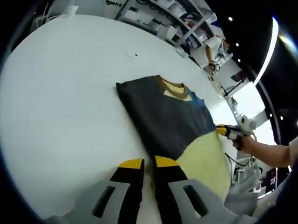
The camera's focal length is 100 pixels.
The garment seen at column 163, row 116 vs the surface at column 161, row 29: is the first one nearer the camera? Answer yes or no. Yes.
Which is closest to the camera between the surface at column 161, row 50 and the surface at column 118, row 60? The surface at column 118, row 60.
depth of the surface at column 225, row 57 Roughly 118.9 in.
Check the photo: how much farther is the surface at column 214, row 84 than the surface at column 147, row 117? Roughly 39.2 in.
Estimate depth: the surface at column 190, row 90. Roughly 13.8 in.
What is the Euclidean distance between the surface at column 118, row 60 and the garment seen at column 163, row 116? Roughly 6.7 in.
If you measured straight from the surface at column 214, row 84 to the surface at column 190, row 90 with a ruler, what would you get? Roughly 44.6 in.
